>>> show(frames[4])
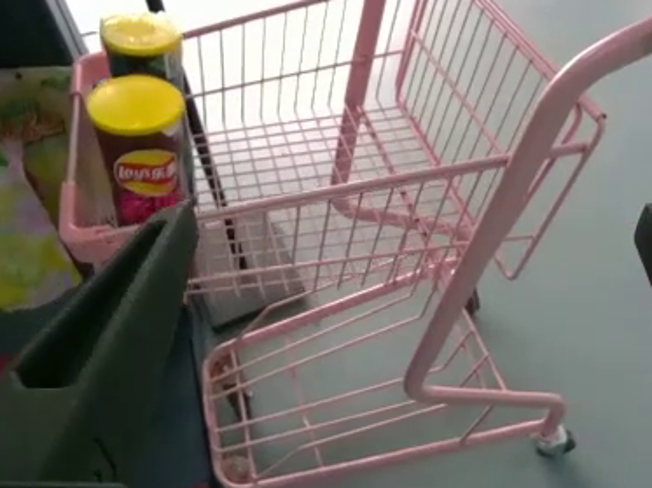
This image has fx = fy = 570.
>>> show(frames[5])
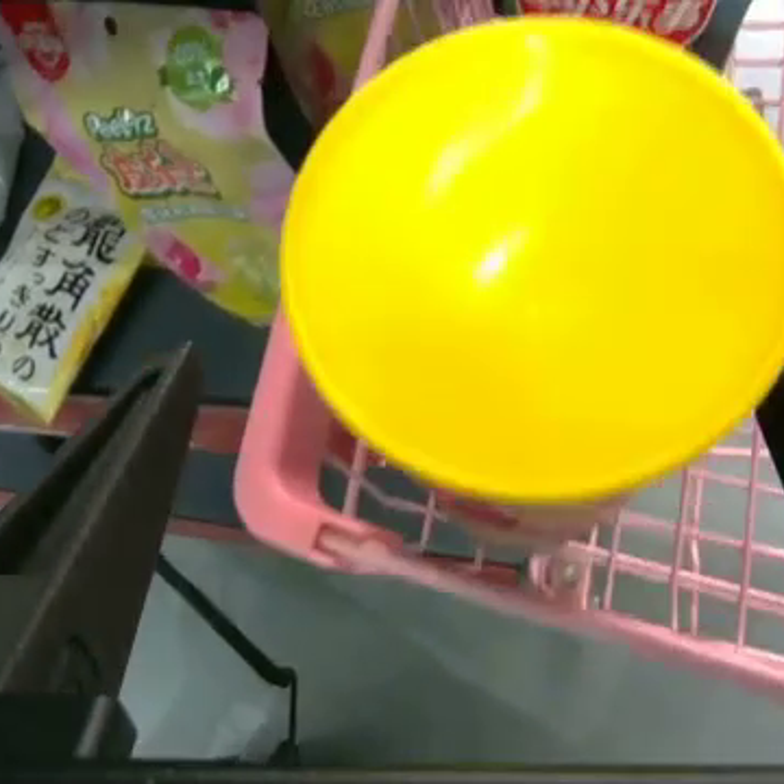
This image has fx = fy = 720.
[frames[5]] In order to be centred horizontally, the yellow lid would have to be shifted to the left.
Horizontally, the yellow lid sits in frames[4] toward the left.
